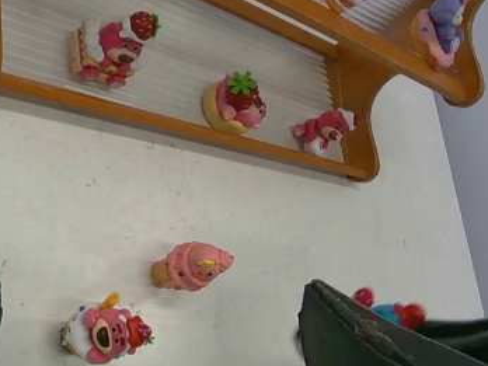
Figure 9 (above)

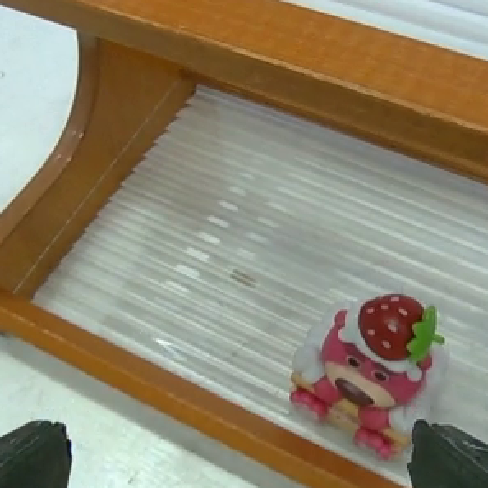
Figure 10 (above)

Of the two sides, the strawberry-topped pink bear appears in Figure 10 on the right.
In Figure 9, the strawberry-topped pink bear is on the left.
